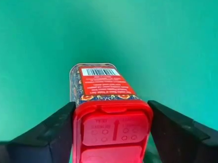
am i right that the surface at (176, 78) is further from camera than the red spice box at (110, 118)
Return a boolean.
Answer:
true
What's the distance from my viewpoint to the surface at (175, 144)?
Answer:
Close to 7.5 centimetres.
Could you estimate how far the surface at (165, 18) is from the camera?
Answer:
Close to 17.0 centimetres.
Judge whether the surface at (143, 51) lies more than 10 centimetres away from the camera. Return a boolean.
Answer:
true
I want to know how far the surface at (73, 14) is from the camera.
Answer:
That's 16.1 centimetres.
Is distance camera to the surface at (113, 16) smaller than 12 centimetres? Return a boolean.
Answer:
false
